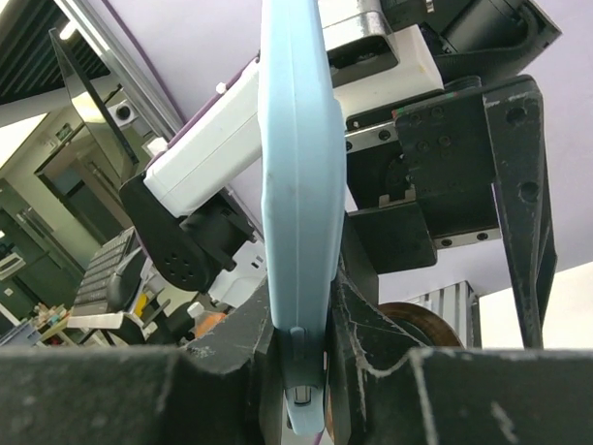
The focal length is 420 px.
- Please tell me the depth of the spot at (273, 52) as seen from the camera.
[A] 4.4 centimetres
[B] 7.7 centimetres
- B
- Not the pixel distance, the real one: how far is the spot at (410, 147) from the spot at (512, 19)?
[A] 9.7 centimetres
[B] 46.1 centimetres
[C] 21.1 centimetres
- A
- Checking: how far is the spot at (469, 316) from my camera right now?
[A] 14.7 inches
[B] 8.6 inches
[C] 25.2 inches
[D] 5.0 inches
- C
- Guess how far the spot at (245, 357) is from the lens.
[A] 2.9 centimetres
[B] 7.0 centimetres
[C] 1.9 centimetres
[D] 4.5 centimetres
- B
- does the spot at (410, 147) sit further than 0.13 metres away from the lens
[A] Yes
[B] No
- A
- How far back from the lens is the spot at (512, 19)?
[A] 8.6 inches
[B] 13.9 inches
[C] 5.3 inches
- A
